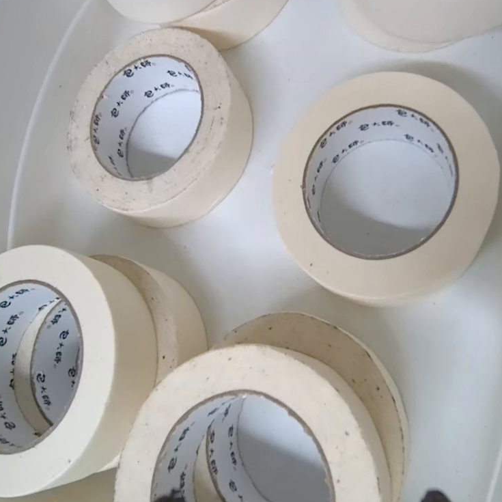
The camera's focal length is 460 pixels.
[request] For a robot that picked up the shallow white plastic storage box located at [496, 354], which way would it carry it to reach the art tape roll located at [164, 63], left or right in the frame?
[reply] Left
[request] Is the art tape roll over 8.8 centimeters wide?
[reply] Yes
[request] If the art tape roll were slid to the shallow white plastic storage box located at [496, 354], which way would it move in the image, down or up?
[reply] Down
